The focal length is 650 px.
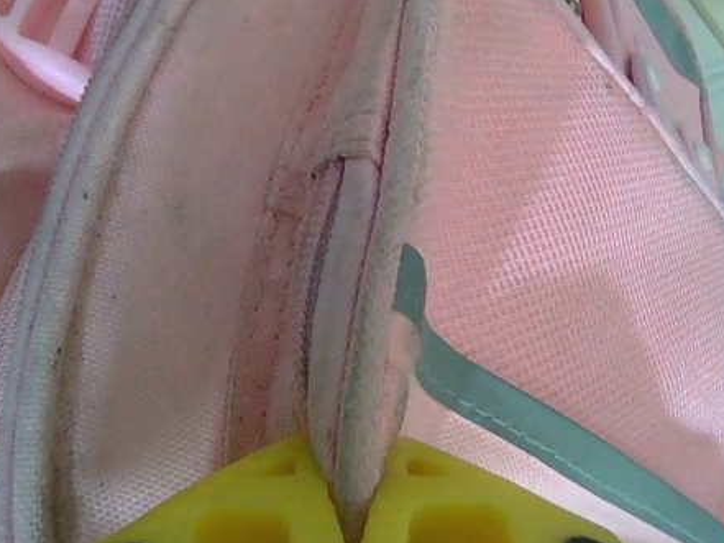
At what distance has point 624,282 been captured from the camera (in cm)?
14.7

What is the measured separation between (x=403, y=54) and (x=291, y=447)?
6.5 centimetres

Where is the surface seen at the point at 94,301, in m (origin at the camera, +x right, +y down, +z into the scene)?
(-0.044, 0.005, 0.105)

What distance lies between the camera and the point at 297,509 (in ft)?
0.237

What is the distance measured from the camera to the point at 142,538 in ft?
0.215

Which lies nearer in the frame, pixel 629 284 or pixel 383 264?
pixel 383 264

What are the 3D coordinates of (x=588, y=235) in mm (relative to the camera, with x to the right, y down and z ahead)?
(48, -8, 138)

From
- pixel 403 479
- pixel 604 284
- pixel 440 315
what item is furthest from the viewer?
pixel 604 284

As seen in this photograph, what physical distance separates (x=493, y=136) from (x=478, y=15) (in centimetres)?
2.3

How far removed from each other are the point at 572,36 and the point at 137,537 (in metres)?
0.129

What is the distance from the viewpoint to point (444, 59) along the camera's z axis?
0.111 m

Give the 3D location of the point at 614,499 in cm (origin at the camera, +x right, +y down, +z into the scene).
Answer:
(5.0, 4.5, 13.2)

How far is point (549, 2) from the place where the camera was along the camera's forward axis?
13.6 cm

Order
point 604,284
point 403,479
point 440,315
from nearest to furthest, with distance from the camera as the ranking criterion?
point 403,479, point 440,315, point 604,284

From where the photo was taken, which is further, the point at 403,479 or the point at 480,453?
the point at 480,453

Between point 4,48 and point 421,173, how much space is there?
0.104 meters

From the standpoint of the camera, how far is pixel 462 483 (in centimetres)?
7.7

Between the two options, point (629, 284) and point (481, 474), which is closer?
point (481, 474)

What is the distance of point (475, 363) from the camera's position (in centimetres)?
11.2

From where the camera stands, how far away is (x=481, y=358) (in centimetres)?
11.6

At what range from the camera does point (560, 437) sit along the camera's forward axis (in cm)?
12.4

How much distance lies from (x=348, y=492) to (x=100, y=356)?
0.051 metres
